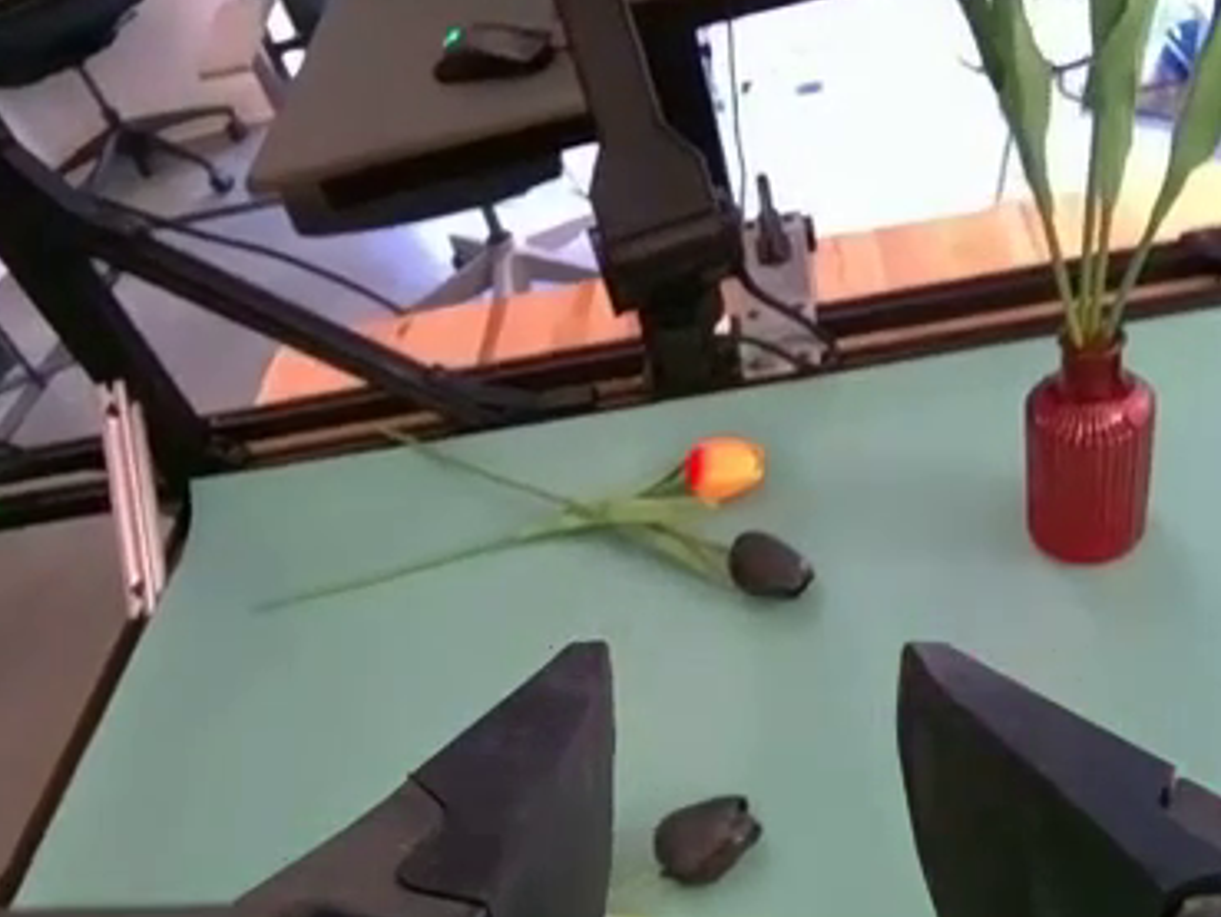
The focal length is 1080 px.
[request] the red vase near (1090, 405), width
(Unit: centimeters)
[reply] 5.5 centimeters
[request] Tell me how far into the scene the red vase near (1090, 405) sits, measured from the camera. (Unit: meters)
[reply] 0.498 meters
